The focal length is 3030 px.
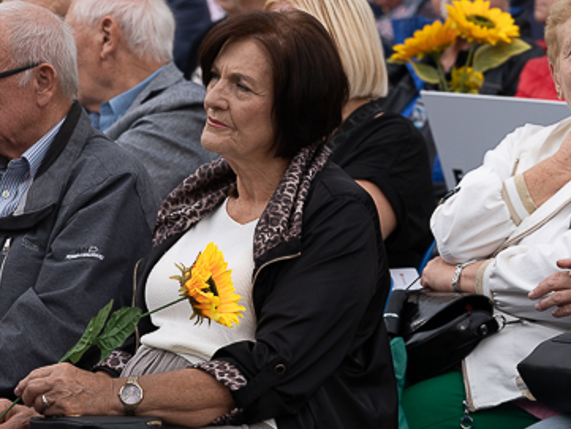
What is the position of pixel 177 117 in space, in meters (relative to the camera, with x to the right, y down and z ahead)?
(-0.29, -0.26, 8.16)

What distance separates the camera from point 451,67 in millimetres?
8733

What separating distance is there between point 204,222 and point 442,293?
0.82 m

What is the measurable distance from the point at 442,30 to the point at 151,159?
3.47 feet

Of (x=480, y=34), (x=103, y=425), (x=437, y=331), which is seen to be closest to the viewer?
(x=103, y=425)

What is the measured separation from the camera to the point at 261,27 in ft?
20.5

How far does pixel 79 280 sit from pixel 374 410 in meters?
0.75

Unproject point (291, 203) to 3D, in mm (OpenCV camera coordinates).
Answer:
(13, -22, 5991)

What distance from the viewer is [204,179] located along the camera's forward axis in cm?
655

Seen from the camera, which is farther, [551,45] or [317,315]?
[551,45]

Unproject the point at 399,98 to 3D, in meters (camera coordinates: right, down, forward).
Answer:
(0.35, -0.35, 9.32)

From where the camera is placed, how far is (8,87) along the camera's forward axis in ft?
22.8

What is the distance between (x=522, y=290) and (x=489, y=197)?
0.41 meters

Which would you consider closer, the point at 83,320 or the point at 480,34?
the point at 83,320

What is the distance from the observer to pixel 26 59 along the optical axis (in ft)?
23.0

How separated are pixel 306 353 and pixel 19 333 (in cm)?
79

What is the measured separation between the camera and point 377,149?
7.44 meters

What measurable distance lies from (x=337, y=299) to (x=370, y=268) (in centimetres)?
16

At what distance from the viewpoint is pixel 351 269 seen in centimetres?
594

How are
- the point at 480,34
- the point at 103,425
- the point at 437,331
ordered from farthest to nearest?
the point at 480,34
the point at 437,331
the point at 103,425

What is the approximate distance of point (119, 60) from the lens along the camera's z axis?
8584mm

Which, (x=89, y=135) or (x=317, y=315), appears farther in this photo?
(x=89, y=135)

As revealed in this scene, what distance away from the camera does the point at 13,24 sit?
708cm
